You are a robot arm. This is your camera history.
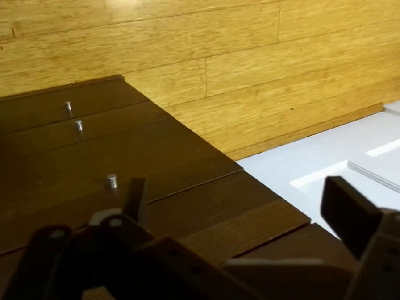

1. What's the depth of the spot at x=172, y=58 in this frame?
93.1 cm
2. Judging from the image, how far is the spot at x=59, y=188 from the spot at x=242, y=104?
79.8 cm
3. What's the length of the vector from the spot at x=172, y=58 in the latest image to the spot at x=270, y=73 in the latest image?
37.2 cm
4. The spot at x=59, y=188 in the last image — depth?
42.7 cm
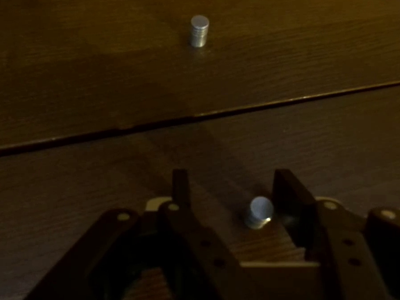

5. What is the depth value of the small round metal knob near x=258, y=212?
15.3 cm
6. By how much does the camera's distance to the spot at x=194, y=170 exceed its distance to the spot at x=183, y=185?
2.7 cm
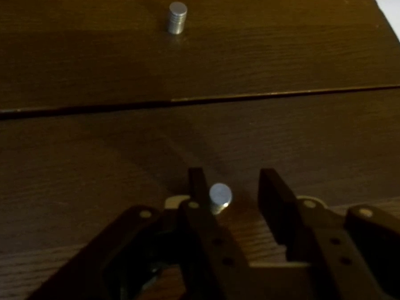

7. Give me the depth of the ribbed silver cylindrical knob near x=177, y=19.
20.2 cm
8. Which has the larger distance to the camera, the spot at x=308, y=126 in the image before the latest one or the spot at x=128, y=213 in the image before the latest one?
The spot at x=308, y=126 in the image before the latest one
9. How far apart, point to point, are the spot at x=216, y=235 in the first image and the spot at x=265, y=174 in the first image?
83.8 cm
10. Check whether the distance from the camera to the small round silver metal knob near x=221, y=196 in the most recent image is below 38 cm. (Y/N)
Y
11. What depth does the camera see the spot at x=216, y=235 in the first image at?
34.4 cm
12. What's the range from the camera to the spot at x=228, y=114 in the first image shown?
111.3 cm
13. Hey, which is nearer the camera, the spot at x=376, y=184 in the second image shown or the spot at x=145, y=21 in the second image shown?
The spot at x=376, y=184 in the second image shown
